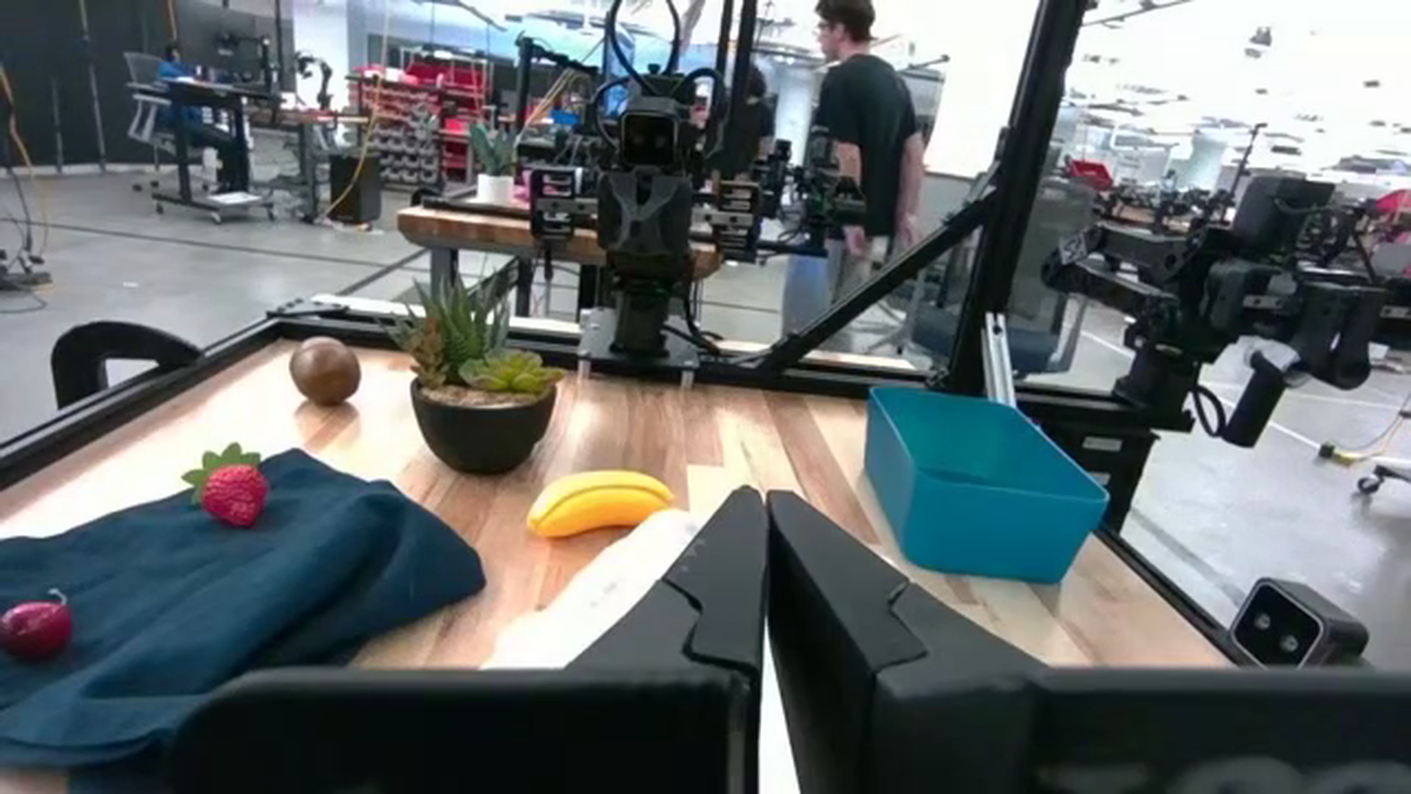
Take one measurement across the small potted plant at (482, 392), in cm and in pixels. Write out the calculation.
Actual size ~ 12.3 cm
Edge pixels: (424, 316), (528, 453)
Size in the image = sqrt((528 - 424)**2 + (453 - 316)**2) = 172 px
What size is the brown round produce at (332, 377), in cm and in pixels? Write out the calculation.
Actual size ~ 5.6 cm
Edge pixels: (300, 345), (350, 395)
Size in the image = sqrt((350 - 300)**2 + (395 - 345)**2) = 71 px
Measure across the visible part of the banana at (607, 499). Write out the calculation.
Actual size ~ 9.1 cm
Edge pixels: (530, 511), (670, 490)
Size in the image = sqrt((670 - 530)**2 + (511 - 490)**2) = 142 px
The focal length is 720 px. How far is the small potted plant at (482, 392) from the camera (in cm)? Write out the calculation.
Distance from the camera = focal length * actual size / size in the image = 720 * 12.3 / 172 = 51.5 cm
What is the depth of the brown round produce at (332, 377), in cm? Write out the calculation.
Distance from the camera = focal length * actual size / size in the image = 720 * 5.6 / 71 = 56.8 cm
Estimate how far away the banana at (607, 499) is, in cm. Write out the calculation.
Distance from the camera = focal length * actual size / size in the image = 720 * 9.1 / 142 = 46.1 cm
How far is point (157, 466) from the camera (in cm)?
47.0
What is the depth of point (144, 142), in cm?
462.3
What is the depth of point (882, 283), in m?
0.78
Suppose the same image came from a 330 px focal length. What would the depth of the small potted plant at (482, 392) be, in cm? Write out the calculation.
Distance from the camera = focal length * actual size / size in the image = 330 * 12.3 / 172 = 23.6 cm
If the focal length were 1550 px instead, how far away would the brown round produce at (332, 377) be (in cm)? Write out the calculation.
Distance from the camera = focal length * actual size / size in the image = 1550 * 5.6 / 71 = 122.3 cm
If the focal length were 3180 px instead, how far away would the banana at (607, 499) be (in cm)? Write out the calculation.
Distance from the camera = focal length * actual size / size in the image = 3180 * 9.1 / 142 = 203.8 cm
